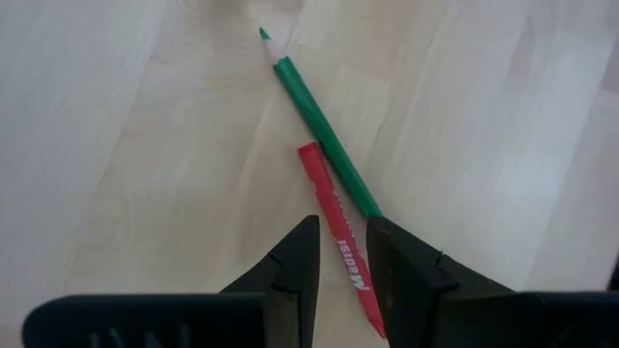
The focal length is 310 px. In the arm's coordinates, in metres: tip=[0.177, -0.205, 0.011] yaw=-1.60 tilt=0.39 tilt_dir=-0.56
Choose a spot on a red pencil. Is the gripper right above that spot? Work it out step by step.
Red pencil: at (310, 154)
Spot straight below the gripper: (327, 223)
Gap right in the picture ~ -0.008 m
Gap up in the picture ~ 0.028 m
Picture right, in the arm's axes = (cos(yaw), sin(yaw)) = (cos(-1.60), sin(-1.60)) = (-0.029, -1.000)
Picture up, in the arm's axes = (-sin(yaw), cos(yaw)) = (1.000, -0.029)
Move = gap right * picture right + gap up * picture up = -0.008 * (-0.029, -1.000) + 0.028 * (1.000, -0.029) = (0.028, 0.007) m
New position = tip + move = (0.177, -0.205) + (0.028, 0.007) = (0.205, -0.198) m
Length of the move = sqrt(0.028**2 + 0.007**2) = 0.029 m
Lined up (within 0.02 m)? 0.029 >= 0.02, so no
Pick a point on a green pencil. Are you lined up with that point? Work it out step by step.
Green pencil: at (286, 72)
Spot straight below the gripper: (327, 223)
Gap right in the picture ~ -0.017 m
Gap up in the picture ~ 0.060 m
Picture right, in the arm's axes = (cos(yaw), sin(yaw)) = (cos(-1.60), sin(-1.60)) = (-0.029, -1.000)
Picture up, in the arm's axes = (-sin(yaw), cos(yaw)) = (1.000, -0.029)
Move = gap right * picture right + gap up * picture up = -0.017 * (-0.029, -1.000) + 0.060 * (1.000, -0.029) = (0.060, 0.015) m
New position = tip + move = (0.177, -0.205) + (0.060, 0.015) = (0.237, -0.190) m
Length of the move = sqrt(0.060**2 + 0.015**2) = 0.062 m
Lined up (within 0.02 m)? 0.062 >= 0.02, so no
